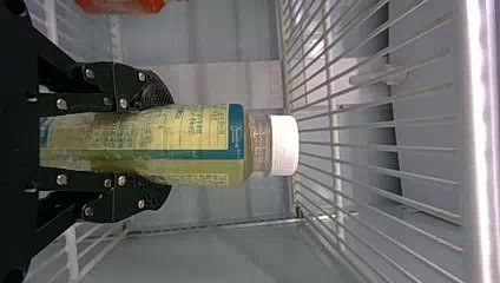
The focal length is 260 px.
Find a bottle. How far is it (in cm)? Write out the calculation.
Location: (188, 144)
Opposite edges: (169, 106), (169, 183)
Apparent size = 183 - 106 = 77 px
True size ≈ 4.6 cm
Depth = focal length · true size / apparent size = 260 · 4.6 / 77 = 15.5 cm
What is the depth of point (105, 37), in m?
0.41
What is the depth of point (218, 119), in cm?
14.5
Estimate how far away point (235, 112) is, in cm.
14.8
